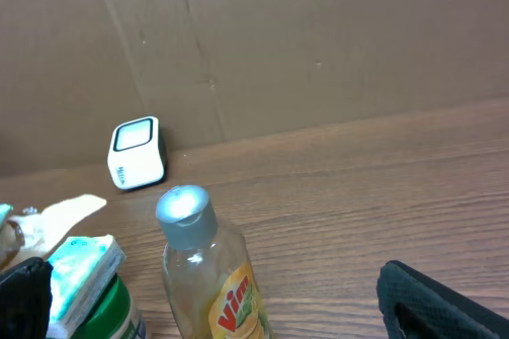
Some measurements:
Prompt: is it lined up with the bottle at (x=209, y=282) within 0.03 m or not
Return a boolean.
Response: false

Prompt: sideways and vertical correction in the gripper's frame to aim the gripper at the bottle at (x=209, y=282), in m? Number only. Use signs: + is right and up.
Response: -0.01, -0.07

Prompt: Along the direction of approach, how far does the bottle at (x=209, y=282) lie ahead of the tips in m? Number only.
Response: 0.07

